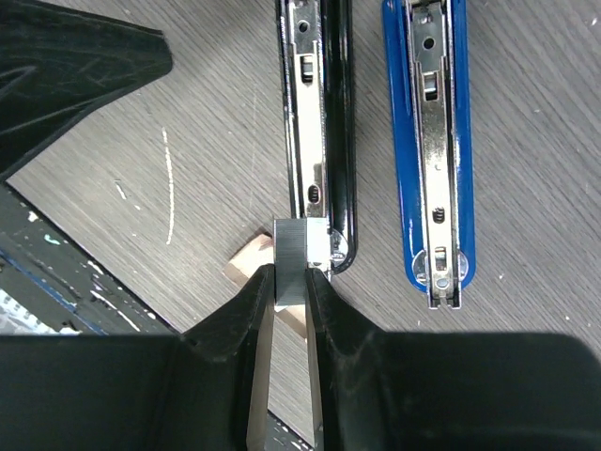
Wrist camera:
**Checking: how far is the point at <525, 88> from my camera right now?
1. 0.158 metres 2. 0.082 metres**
1

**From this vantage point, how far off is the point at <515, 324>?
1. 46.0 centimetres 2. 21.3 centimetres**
2

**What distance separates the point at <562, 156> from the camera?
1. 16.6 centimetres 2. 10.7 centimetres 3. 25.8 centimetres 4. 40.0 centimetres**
1

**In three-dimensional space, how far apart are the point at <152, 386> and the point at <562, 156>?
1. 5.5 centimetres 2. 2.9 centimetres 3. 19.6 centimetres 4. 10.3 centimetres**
3

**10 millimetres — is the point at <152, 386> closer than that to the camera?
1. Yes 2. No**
2

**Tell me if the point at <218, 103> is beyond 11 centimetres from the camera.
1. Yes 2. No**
1

